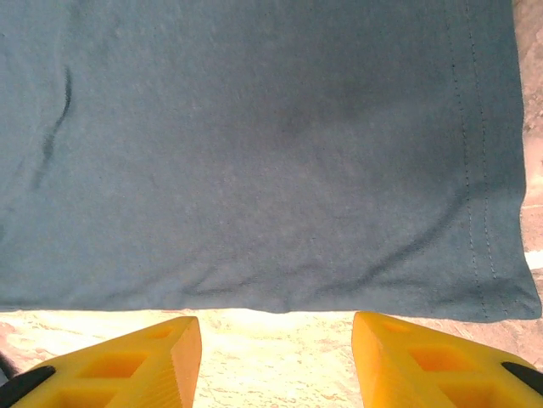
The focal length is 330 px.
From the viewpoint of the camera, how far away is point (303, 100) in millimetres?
135

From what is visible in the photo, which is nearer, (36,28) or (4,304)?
(36,28)

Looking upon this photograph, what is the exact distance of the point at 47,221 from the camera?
0.209m

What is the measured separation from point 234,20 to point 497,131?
10.9cm

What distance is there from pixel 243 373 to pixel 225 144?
0.133 metres

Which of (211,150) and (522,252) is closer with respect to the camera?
(522,252)

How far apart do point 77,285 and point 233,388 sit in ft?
0.401

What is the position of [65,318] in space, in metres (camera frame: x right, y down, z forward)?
(-0.147, 0.081, 0.234)

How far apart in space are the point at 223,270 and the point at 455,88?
0.132m

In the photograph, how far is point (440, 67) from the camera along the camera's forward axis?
4.58 inches

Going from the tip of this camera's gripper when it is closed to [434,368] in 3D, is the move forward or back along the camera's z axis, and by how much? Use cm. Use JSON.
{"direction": "back", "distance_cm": 2.0}

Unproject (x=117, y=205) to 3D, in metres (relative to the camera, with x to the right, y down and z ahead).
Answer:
(-0.087, 0.000, 0.185)

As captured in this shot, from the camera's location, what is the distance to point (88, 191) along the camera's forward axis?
18.9 cm

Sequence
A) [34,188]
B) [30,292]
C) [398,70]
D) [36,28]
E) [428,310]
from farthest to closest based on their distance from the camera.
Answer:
[30,292] → [34,188] → [36,28] → [428,310] → [398,70]

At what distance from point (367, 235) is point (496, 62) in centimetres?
7.8

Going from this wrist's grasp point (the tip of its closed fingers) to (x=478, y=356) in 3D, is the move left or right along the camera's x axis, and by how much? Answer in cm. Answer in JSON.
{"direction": "right", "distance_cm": 4.0}

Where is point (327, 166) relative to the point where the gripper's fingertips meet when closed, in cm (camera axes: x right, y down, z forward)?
(2.2, -5.2, 4.7)

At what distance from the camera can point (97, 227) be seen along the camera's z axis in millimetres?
196

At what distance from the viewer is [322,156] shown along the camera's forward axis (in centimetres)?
14.0

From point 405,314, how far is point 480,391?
0.093 metres

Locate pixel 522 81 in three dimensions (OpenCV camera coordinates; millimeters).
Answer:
(84, -41, 110)

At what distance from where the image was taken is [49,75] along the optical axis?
0.571 feet

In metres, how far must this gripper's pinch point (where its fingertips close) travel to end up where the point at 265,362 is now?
0.106

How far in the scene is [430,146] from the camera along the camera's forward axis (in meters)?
0.125

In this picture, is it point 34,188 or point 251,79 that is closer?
point 251,79

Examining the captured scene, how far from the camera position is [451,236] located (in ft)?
0.433

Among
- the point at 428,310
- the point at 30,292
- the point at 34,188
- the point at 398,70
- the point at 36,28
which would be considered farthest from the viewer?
the point at 30,292
